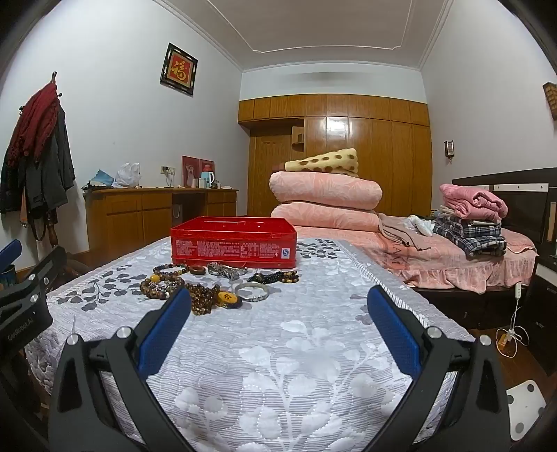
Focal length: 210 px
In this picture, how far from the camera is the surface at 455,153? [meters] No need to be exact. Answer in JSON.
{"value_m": 2.04}
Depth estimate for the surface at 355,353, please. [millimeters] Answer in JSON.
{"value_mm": 163}
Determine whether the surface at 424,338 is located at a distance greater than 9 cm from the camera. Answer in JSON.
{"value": false}
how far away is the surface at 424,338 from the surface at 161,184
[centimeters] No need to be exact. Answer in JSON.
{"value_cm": 270}
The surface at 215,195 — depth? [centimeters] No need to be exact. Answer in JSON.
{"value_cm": 264}
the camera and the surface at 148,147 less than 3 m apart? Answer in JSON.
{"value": true}
